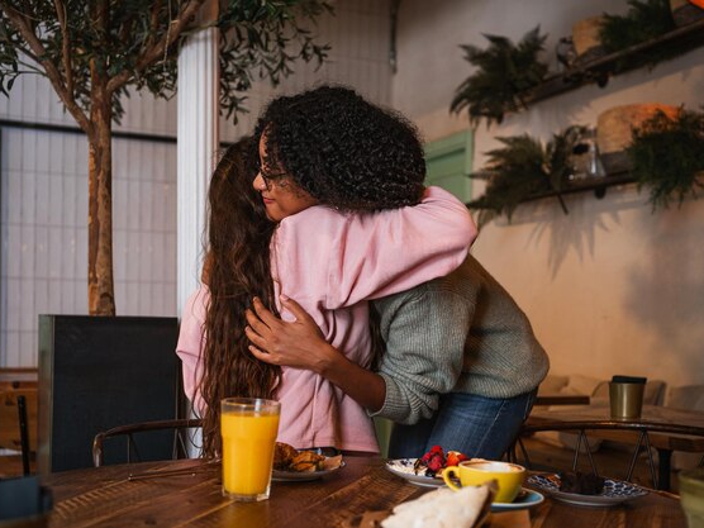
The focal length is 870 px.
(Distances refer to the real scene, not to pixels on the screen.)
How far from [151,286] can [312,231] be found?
3.99 m

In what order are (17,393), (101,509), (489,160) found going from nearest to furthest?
(101,509) → (17,393) → (489,160)

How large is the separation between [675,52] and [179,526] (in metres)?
3.34

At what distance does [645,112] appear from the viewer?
3.66 m

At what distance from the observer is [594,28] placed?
4046 mm

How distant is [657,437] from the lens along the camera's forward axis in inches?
99.4

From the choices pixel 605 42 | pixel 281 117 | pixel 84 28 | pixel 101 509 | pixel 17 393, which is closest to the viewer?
pixel 101 509

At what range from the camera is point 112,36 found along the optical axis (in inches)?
93.6

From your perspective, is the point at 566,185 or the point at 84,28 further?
the point at 566,185

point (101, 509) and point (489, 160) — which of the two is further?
point (489, 160)

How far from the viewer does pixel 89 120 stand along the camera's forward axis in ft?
7.97

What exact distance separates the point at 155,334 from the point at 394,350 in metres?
0.85

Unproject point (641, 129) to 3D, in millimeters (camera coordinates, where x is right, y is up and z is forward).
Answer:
(1203, 558, 3643)

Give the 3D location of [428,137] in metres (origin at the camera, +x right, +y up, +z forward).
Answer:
(0.50, 0.83, 5.73)

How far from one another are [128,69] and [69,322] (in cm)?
68

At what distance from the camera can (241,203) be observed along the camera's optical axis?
1.67 m

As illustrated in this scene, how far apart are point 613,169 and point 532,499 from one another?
3.01 m

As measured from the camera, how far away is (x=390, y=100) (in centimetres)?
623

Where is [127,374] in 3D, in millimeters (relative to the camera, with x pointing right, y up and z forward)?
(-569, -279, 2200)

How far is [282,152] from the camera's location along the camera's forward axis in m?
1.54

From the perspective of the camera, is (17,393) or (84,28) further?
(17,393)

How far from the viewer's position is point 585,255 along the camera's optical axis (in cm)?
437

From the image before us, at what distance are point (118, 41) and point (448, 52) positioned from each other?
3.52 metres
